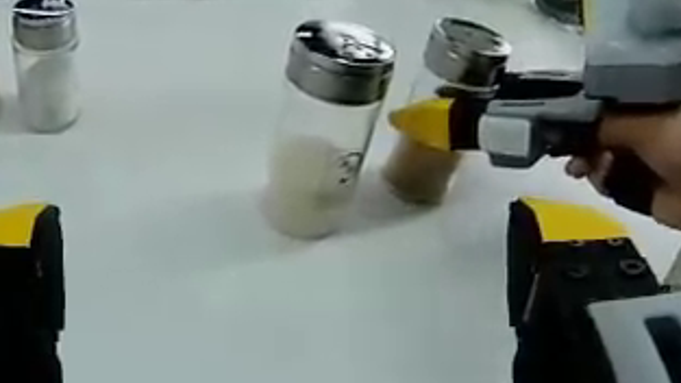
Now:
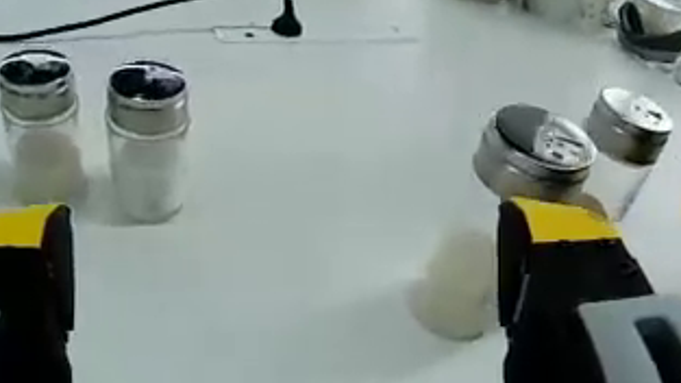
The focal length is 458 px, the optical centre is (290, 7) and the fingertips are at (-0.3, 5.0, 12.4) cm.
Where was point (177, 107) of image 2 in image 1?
[65, 25]
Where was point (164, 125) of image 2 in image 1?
[55, 40]
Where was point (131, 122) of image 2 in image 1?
[30, 39]
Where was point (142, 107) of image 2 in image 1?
[37, 25]
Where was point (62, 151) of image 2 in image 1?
out of view
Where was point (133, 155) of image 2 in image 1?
[36, 74]
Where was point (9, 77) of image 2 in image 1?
out of view
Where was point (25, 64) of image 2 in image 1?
out of view
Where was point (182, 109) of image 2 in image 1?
[70, 27]
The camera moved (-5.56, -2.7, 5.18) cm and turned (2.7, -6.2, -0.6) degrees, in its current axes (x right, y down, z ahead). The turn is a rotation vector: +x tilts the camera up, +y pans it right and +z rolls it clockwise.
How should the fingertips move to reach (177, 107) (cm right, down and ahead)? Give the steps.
In image 1: (65, 25)
Lens distortion: large, but it mostly cancels out here
With the camera's turn undone = (65, 25) rotated by (-2.7, 6.2, 0.6) degrees = (123, 43)
Shift in y = 43 − 107 = -64 px
Pixels from centre = 43 − 7 = 36 px
Depth = (focal length × move down − pixels from centre × move ahead) ÷ shift = (458 × (-2.7) − 36 × 5.18) ÷ (-64) = (-1236.6 − 186.48) ÷ (-64) = -1423.08 ÷ (-64) = 22.2 cm
Right of the camera ≈ -5.7 cm
Down from the camera ≈ 5.1 cm
Offset = (right, down, depth) − fingertips = (-5.7, 5.1, 22.2) − (-0.3, 5.0, 12.4) = (-5.4, 0.1, 9.8) cm
If I closed now, would that point be between the fingertips? no
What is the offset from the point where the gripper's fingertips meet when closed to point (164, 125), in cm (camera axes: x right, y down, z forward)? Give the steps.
In image 1: (55, 40)
Lens distortion: large, but it mostly cancels out here
With the camera's turn undone = (55, 40) rotated by (-2.7, 6.2, 0.6) degrees = (113, 58)
Shift in y = 58 − 125 = -67 px
Pixels from centre = 58 − 7 = 51 px
Depth = (focal length × move down − pixels from centre × move ahead) ÷ shift = (458 × (-2.7) − 51 × 5.18) ÷ (-67) = (-1236.6 − 264.18) ÷ (-67) = -1500.78 ÷ (-67) = 22.4 cm
Right of the camera ≈ -6.5 cm
Down from the camera ≈ 6.1 cm
Offset = (right, down, depth) − fingertips = (-6.5, 6.1, 22.4) − (-0.3, 5.0, 12.4) = (-6.2, 1.1, 10.0) cm
If I closed now, would that point be between the fingertips? no
